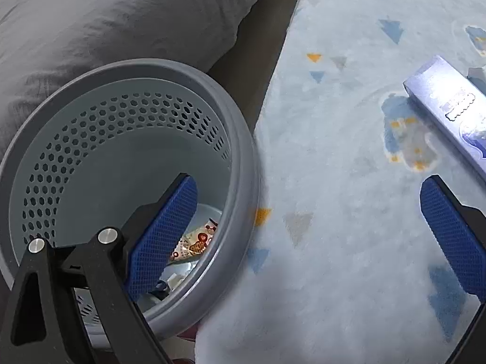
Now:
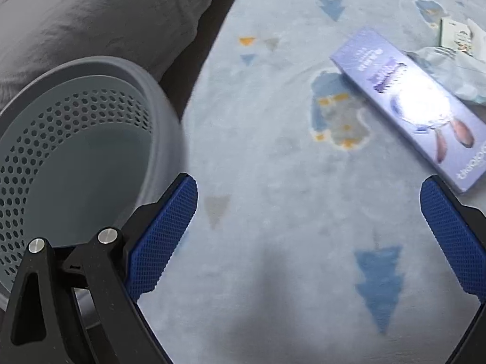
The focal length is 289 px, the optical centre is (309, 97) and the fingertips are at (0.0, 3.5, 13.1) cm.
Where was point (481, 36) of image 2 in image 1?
out of view
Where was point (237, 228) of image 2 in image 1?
[320, 245]
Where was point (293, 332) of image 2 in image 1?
[372, 341]
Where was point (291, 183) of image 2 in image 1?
[371, 202]
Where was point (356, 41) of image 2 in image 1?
[428, 69]
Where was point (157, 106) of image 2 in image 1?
[233, 117]
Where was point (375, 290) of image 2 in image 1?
[444, 302]
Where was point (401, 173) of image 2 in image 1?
[464, 195]
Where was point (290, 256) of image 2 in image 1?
[371, 271]
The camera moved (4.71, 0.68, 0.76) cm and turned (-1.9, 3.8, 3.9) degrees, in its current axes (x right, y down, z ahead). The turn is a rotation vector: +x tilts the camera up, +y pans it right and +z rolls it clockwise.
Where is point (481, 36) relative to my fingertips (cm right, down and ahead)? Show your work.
In image 1: out of view, so can't triangulate
Depth by eye ≈ 26.0 cm
Right of the camera ≈ 17.9 cm
Down from the camera ≈ -6.3 cm
From the fingertips = (right, down, depth) - fingertips = (17.9, -6.3, 26.0) - (0.0, 3.5, 13.1) = (17.9, -9.8, 12.9) cm
Between the fingers? no
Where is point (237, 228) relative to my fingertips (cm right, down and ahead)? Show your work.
In image 1: (320, 245)
Lens distortion: too large to triangulate
Depth by eye ≈ 16.2 cm
Right of the camera ≈ -4.5 cm
Down from the camera ≈ 8.1 cm
From the fingertips = (right, down, depth) - fingertips = (-4.5, 8.1, 16.2) - (0.0, 3.5, 13.1) = (-4.5, 4.6, 3.1) cm
Between the fingers? no
